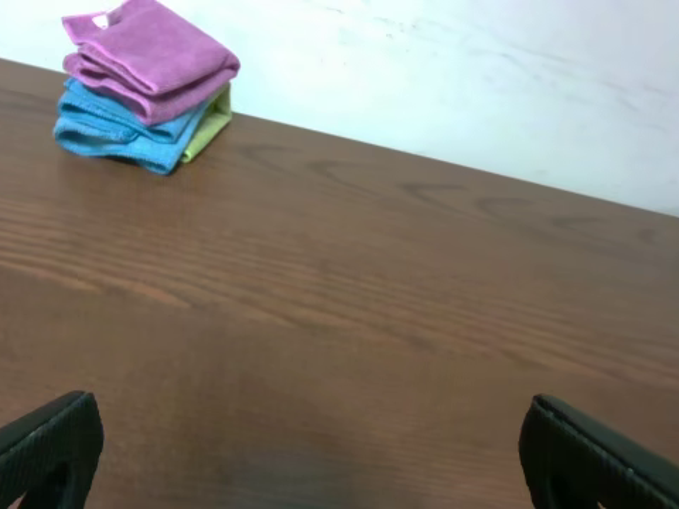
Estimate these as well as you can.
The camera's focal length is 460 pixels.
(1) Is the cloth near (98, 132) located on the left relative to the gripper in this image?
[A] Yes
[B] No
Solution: [A]
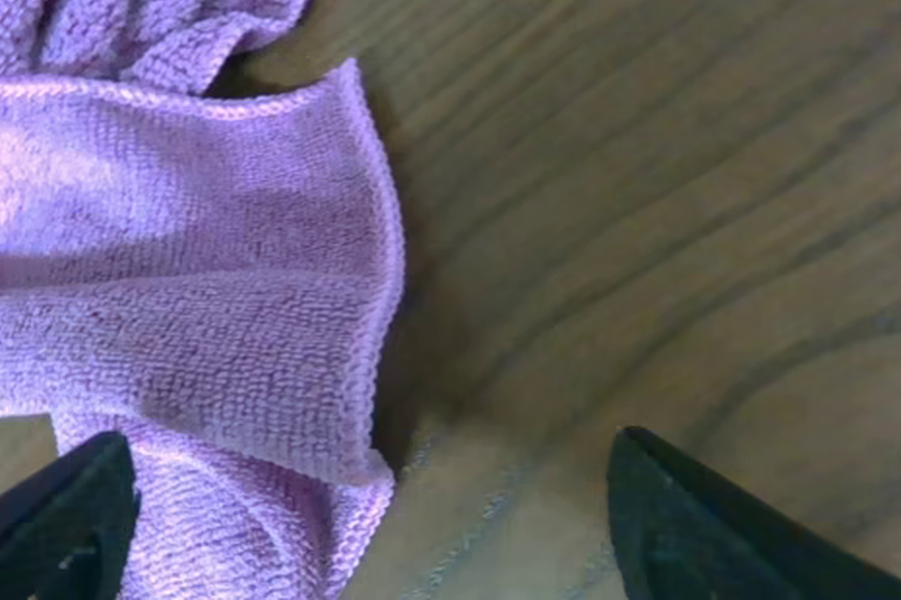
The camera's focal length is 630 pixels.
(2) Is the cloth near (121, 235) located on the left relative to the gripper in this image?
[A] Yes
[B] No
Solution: [A]
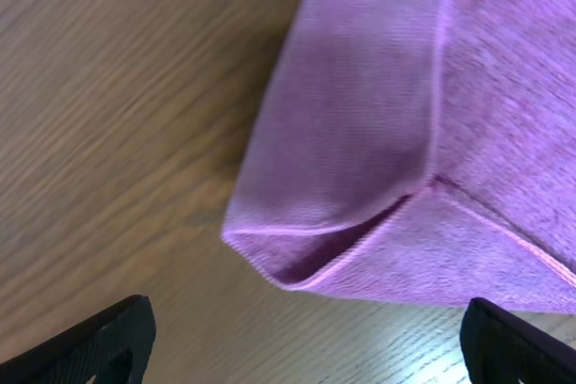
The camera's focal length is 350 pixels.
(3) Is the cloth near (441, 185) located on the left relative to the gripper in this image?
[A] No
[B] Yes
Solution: [A]
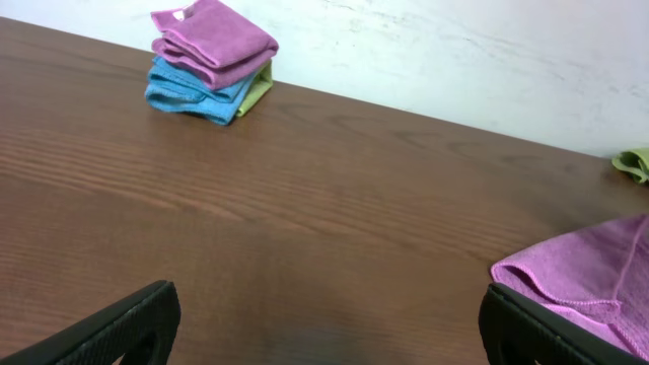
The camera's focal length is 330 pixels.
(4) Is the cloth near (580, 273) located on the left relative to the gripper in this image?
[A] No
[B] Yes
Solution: [A]
